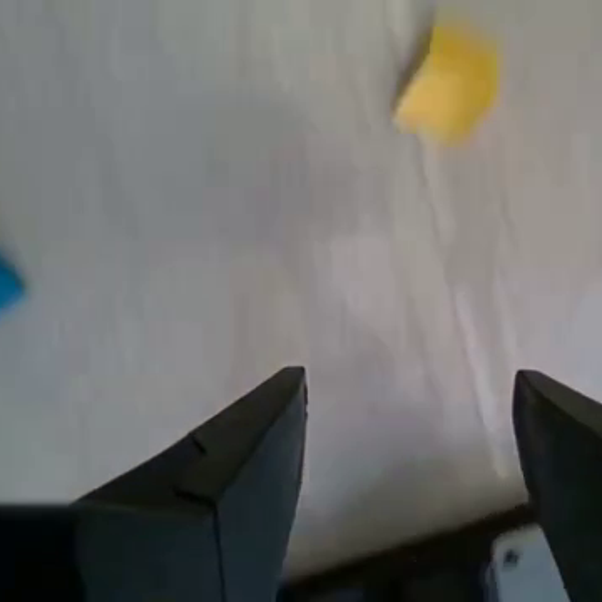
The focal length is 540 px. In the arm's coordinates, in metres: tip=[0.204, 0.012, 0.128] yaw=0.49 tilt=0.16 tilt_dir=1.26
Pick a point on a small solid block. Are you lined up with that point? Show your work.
Small solid block: at (447, 79)
Going straight down, the gripper lands at: (351, 268)
Gap right in the image: about 0.035 m
Gap up in the image: about 0.076 m
Image right, in the arm's axes = (cos(yaw), sin(yaw)) = (cos(0.49), sin(0.49)) = (0.882, 0.471)
Image up, in the arm's axes = (-sin(yaw), cos(yaw)) = (-0.471, 0.882)
Move = gap right * image right + gap up * image up = 0.035 * (0.882, 0.471) + 0.076 * (-0.471, 0.882) = (-0.005, 0.084) m
Goal = tip + move = (0.204, 0.012) + (-0.005, 0.084) = (0.199, 0.096) m
Distance to move = sqrt((-0.005)^2 + 0.084^2) = 0.084 m
Lined up (within 0.02 m)? 0.084 >= 0.02, so no
